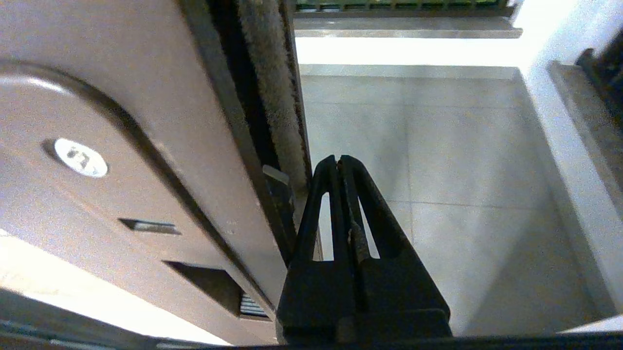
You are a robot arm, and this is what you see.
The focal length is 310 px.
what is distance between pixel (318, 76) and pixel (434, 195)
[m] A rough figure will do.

1.0

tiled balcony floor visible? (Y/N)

Y

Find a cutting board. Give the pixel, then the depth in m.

not found

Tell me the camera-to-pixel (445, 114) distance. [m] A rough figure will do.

1.6

